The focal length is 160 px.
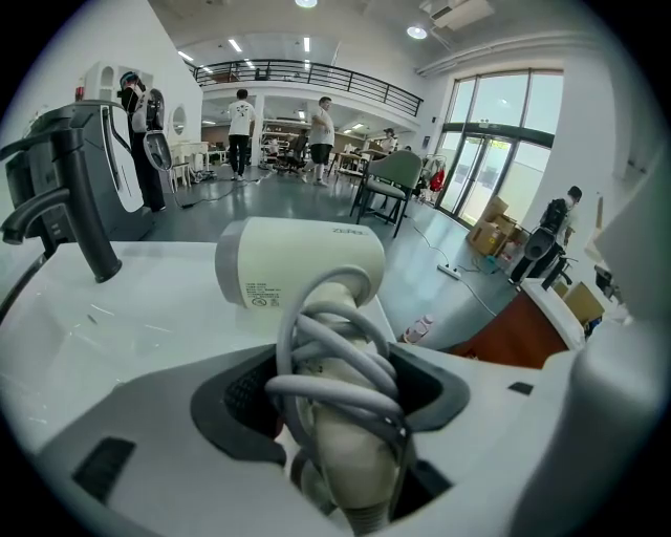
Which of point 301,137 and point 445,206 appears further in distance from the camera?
point 445,206

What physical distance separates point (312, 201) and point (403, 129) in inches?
212.80

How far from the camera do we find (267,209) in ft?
5.07

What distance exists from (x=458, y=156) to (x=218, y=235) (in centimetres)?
539.0

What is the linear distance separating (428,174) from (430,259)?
149.80 inches

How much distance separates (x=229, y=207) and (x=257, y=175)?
6.687 feet

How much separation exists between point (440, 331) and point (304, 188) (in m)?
2.71

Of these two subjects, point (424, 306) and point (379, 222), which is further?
point (379, 222)

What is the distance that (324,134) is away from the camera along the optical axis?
2.26 metres

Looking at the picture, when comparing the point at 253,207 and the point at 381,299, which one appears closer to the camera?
the point at 381,299

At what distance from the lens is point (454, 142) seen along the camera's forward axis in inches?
119.26

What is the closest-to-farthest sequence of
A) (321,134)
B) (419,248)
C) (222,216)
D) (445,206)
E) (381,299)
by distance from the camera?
1. (381,299)
2. (222,216)
3. (419,248)
4. (321,134)
5. (445,206)

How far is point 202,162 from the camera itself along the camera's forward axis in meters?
2.36

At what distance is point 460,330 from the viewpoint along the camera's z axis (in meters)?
0.75

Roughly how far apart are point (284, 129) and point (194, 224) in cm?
626.7

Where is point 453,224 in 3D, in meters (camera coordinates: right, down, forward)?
(2.679, -0.941, 2.982)

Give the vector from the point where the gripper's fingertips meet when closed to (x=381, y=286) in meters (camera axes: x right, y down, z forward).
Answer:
(0.281, 0.068, 0.826)

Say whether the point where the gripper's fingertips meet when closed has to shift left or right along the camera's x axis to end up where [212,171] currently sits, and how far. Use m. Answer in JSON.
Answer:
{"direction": "left", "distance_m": 2.480}

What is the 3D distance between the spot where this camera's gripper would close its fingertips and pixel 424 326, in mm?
603

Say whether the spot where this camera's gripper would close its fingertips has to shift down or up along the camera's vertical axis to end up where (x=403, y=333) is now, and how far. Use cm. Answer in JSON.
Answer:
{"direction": "down", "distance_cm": 26.7}

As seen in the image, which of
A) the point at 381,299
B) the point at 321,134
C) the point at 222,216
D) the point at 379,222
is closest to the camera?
the point at 381,299

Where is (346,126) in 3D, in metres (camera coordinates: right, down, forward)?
(0.516, -5.648, 5.092)

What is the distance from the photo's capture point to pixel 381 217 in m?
1.97

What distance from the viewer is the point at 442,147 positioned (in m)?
3.43

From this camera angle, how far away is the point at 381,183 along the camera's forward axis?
1.48 metres

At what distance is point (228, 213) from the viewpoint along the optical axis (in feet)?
4.36

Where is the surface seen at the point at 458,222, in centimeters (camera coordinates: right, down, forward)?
(318.7, -112.6, 334.0)
